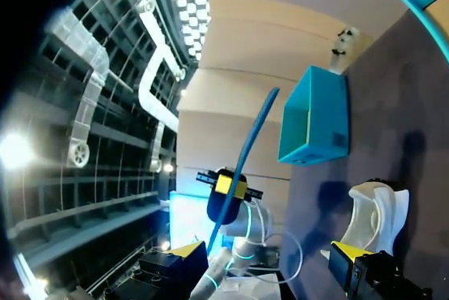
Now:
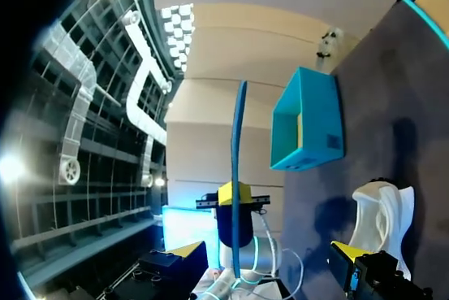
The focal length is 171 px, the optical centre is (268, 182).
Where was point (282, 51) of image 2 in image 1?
[298, 46]
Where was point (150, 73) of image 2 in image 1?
[164, 60]
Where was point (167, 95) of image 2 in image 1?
[180, 82]
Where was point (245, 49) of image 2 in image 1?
[260, 42]
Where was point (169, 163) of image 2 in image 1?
[179, 149]
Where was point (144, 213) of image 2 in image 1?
[150, 198]
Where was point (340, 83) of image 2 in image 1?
[350, 83]
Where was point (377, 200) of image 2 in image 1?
[372, 199]
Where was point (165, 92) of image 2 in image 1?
[178, 79]
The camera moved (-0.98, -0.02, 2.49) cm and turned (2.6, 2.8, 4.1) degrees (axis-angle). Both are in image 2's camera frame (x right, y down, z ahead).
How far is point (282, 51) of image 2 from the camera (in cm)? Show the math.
Same point in image 1: (298, 46)
Lens distortion: too large to triangulate
Depth: about 181.2 cm
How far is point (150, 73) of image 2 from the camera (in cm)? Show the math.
Same point in image 1: (164, 60)
Lens distortion: too large to triangulate
Depth: about 376.2 cm
